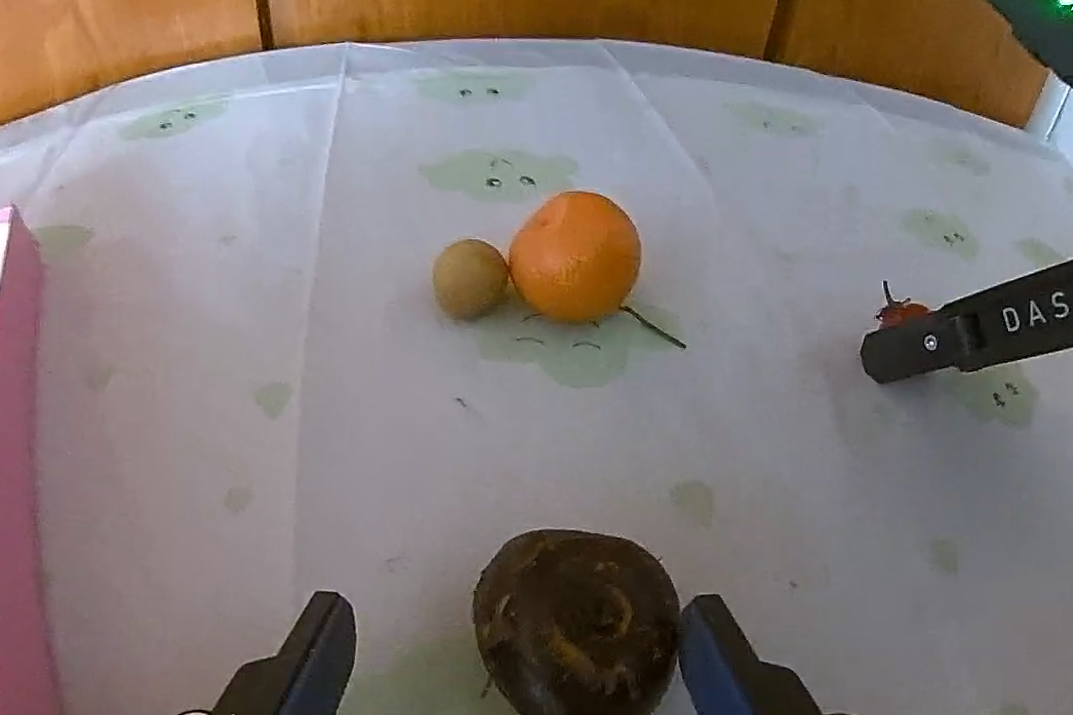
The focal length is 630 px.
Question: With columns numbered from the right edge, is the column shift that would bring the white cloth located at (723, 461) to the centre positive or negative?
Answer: positive

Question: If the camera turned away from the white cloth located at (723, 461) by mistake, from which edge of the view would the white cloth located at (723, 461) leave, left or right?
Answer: right

